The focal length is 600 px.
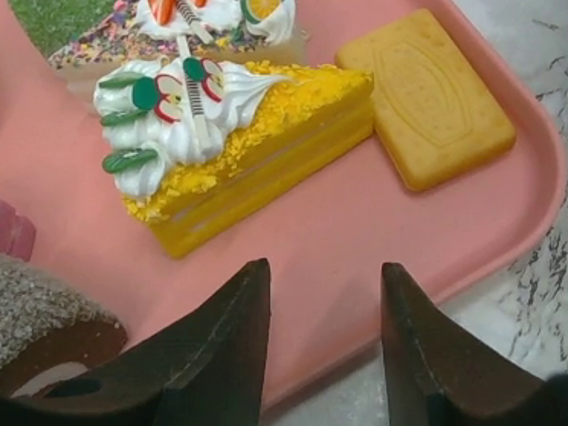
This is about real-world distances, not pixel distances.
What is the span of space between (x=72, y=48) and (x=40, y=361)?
0.284ft

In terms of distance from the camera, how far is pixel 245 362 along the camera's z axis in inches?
4.74

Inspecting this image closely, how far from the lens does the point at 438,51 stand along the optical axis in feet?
0.593

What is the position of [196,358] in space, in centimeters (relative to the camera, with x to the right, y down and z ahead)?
(-1.3, 2.1, 9.0)

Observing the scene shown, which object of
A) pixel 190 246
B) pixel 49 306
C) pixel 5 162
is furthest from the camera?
pixel 5 162

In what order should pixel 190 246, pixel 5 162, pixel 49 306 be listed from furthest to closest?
pixel 5 162 → pixel 190 246 → pixel 49 306

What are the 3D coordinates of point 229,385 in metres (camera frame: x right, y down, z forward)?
(-0.009, 0.030, 0.106)

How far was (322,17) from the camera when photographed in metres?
0.206

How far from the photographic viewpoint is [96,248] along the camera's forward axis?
0.607 ft

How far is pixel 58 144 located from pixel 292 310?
96 mm

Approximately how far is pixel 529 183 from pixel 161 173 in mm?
103

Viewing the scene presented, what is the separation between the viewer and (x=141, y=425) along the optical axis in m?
0.064

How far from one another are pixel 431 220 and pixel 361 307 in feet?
0.107

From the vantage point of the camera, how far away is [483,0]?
0.201 metres

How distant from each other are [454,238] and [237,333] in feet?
0.266

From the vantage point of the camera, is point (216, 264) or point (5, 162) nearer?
point (216, 264)

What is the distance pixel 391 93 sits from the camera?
17.8 centimetres

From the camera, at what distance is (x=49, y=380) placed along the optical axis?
0.144m

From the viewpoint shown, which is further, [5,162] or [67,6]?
[5,162]

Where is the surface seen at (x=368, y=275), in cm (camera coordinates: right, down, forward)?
(2.4, 1.8, 16.7)

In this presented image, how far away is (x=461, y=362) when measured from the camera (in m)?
0.083

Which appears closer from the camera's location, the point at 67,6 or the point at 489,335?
the point at 489,335

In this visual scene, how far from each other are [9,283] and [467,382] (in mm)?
109
